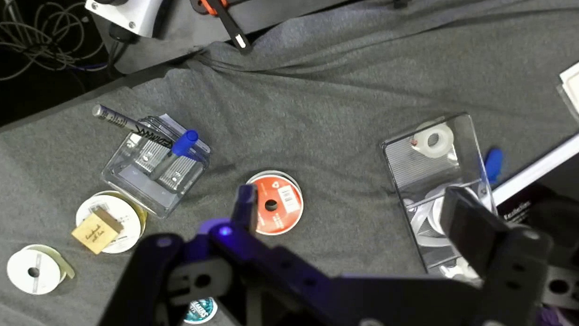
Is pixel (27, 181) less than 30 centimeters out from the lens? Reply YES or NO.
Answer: NO
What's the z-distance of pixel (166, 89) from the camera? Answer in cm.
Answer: Somewhere near 50.4 centimeters.
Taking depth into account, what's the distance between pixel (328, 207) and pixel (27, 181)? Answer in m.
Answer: roughly 0.477 meters
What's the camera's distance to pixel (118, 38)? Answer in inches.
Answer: Looks like 18.0 inches.
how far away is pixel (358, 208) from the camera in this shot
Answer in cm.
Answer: It's 57.5 centimeters away.
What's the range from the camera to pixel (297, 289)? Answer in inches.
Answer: The camera is 3.2 inches from pixel (297, 289).
